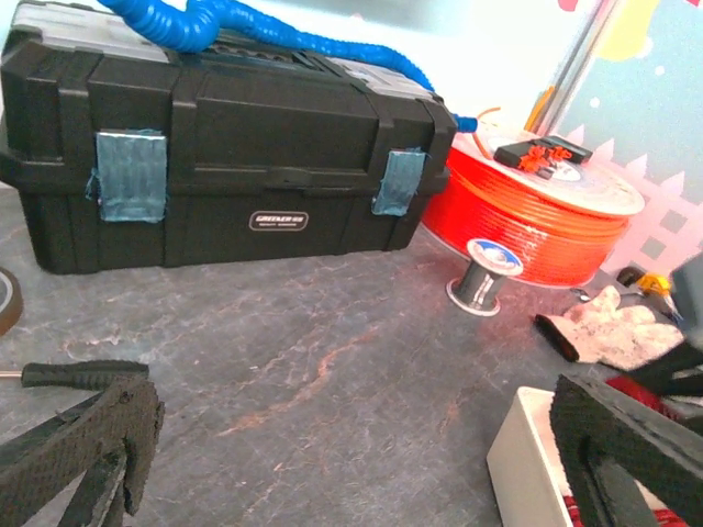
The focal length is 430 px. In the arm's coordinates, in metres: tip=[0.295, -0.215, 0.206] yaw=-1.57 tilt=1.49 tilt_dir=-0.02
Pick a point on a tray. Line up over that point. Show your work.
Tray: at (522, 440)
Going straight down, the gripper lands: below the image
Error right in the image ≈ 0.139 m
Error up in the image ≈ 0.118 m
Image right, in the arm's axes = (cos(yaw), sin(yaw)) = (cos(-1.57), sin(-1.57)) = (0.001, -1.000)
Image up, in the arm's axes = (-sin(yaw), cos(yaw)) = (1.000, 0.001)
Move = error right × image right + error up × image up = 0.139 × (0.001, -1.000) + 0.118 × (1.000, 0.001) = (0.118, -0.139) m
Goal = tip + move = (0.295, -0.215) + (0.118, -0.139) = (0.413, -0.354) m
Distance to move = √(0.118² + (-0.139)²) = 0.182 m
Already lined up (within 0.02 m)? 0.182 ≥ 0.02, so no
